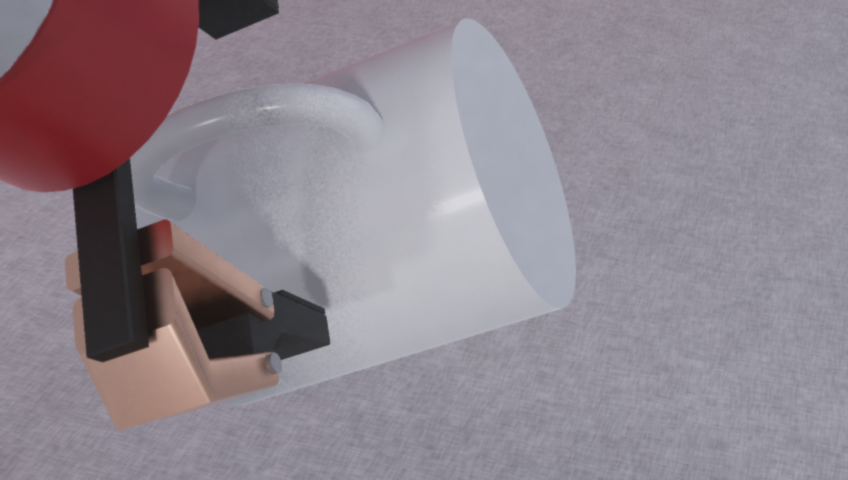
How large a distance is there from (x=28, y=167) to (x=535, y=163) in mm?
170

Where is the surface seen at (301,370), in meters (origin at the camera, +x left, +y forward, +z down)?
(0.034, 0.368, 0.037)

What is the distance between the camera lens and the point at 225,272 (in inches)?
10.82

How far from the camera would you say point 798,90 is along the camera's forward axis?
96.04 inches

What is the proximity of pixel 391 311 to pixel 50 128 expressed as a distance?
0.128m

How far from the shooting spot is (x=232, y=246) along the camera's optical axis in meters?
0.349

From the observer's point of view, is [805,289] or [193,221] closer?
[193,221]

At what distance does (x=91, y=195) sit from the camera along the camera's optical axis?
0.864 feet

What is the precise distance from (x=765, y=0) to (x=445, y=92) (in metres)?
2.644

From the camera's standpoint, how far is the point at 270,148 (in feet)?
1.149

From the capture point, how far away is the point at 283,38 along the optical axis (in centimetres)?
265.8

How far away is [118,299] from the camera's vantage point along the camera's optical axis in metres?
0.254

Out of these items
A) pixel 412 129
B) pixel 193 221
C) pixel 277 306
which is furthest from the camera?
pixel 193 221

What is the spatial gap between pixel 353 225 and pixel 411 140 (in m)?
0.027

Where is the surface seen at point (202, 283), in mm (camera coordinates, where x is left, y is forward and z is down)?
(46, 271, 9)

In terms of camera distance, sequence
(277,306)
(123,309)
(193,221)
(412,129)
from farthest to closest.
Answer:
(193,221)
(412,129)
(277,306)
(123,309)

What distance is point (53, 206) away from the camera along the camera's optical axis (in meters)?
2.081

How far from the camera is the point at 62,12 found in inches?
8.93

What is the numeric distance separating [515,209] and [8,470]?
1.337 metres

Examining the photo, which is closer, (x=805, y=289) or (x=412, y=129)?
(x=412, y=129)

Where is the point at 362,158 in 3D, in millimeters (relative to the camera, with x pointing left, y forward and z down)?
(16, 336, -21)

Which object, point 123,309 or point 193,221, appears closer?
point 123,309

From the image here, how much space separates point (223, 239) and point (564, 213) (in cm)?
10.6
